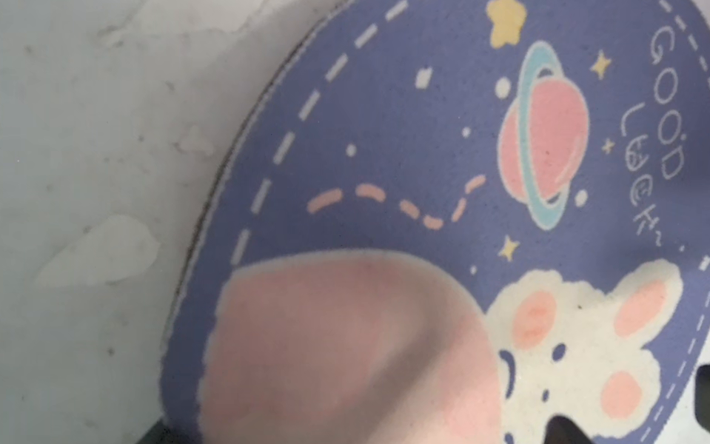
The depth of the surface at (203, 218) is 9.0 cm.
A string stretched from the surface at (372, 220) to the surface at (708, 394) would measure 8.5 cm.
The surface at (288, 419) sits 11.0 cm from the camera.
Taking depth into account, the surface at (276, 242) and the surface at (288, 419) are 3.8 cm apart.
